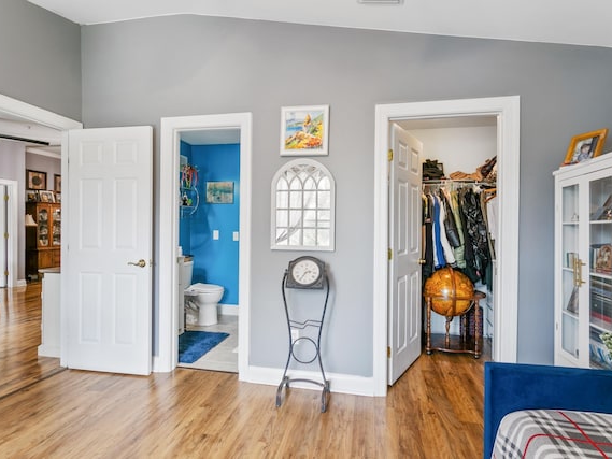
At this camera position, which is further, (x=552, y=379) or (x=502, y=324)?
(x=502, y=324)

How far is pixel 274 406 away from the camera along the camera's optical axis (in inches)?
98.2

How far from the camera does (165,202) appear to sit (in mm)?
3026

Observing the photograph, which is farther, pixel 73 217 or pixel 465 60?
pixel 73 217

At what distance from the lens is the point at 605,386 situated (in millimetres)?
1427

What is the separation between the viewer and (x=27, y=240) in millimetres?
6930

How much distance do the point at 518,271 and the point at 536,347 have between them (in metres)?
0.51

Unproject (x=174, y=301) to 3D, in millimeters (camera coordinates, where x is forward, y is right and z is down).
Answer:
(3064, -1075, 590)

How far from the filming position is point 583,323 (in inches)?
82.9

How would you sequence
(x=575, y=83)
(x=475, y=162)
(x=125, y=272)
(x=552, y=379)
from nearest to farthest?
1. (x=552, y=379)
2. (x=575, y=83)
3. (x=125, y=272)
4. (x=475, y=162)

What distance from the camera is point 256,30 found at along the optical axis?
9.30 ft

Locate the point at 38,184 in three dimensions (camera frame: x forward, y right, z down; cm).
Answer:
(720, -516, -87)

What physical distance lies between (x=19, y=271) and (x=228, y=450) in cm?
672

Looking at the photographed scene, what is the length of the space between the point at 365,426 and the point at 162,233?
205 centimetres

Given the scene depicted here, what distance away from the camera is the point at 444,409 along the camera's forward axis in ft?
8.16

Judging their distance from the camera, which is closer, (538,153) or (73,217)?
(538,153)

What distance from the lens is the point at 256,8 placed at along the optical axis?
103 inches

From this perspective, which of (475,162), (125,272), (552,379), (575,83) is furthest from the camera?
(475,162)

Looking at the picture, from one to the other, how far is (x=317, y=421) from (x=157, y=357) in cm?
149

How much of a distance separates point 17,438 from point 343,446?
1826 millimetres

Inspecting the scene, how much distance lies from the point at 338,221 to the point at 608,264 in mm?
1560

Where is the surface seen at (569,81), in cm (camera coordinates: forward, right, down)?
(243, 170, -96)

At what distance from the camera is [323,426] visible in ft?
7.42
